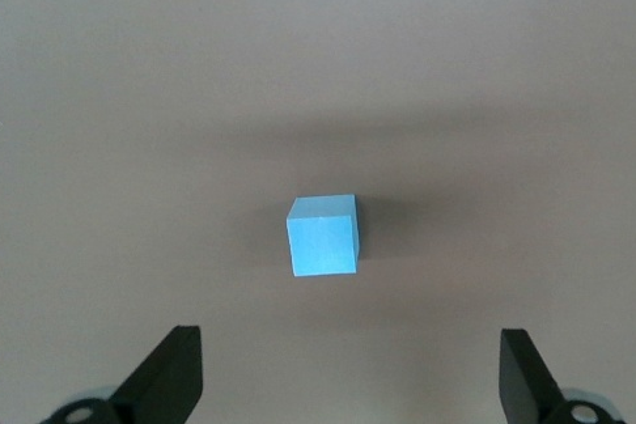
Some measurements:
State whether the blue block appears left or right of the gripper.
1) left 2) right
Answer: 1
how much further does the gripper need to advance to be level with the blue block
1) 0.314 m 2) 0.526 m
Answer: 1
